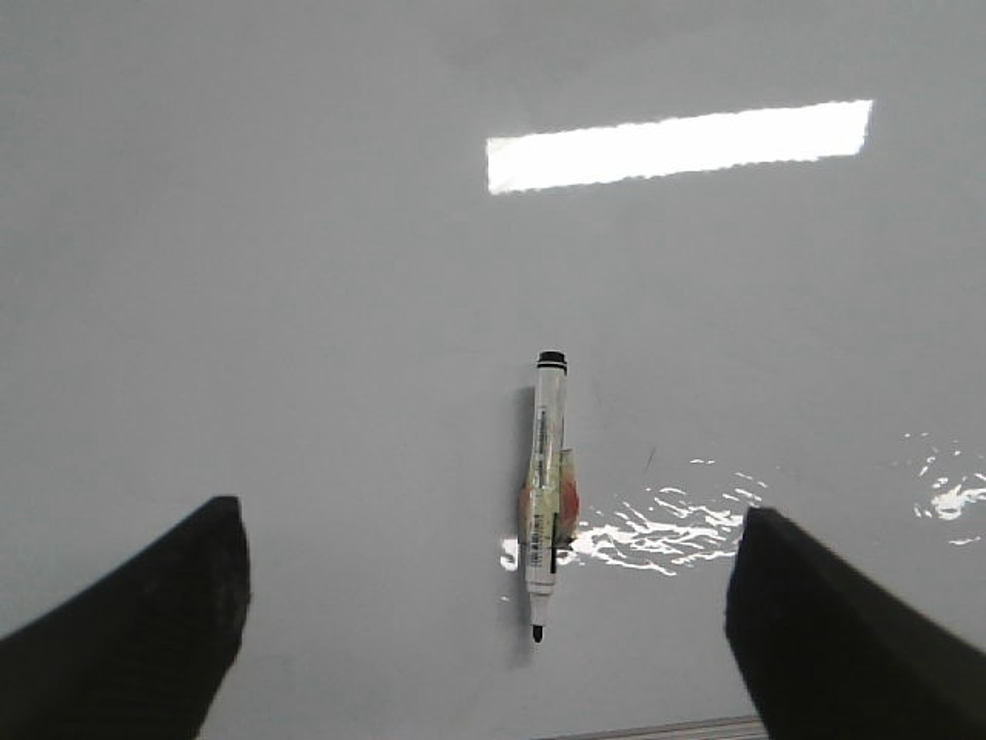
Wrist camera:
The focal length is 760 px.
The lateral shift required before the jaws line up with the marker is 0.027 m to the right.
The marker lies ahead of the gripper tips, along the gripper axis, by 0.223 m.
